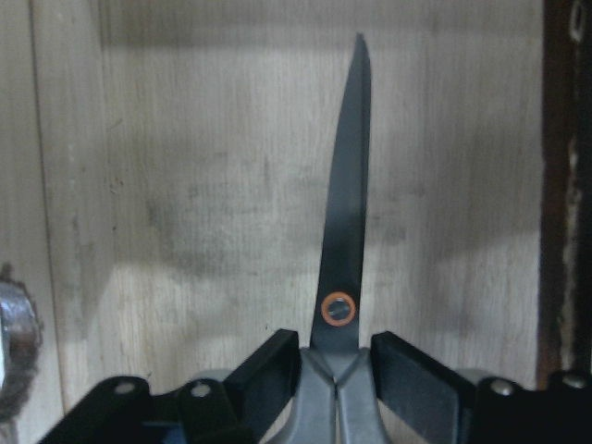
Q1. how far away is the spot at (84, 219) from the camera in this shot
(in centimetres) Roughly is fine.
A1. 15 cm

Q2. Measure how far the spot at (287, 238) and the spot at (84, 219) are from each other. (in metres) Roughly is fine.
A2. 0.08 m

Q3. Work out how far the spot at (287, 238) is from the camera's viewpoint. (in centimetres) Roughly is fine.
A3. 18 cm

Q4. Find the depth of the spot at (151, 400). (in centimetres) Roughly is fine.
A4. 10 cm

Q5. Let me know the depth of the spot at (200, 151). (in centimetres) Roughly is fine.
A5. 17 cm

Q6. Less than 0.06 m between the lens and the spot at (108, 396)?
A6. No

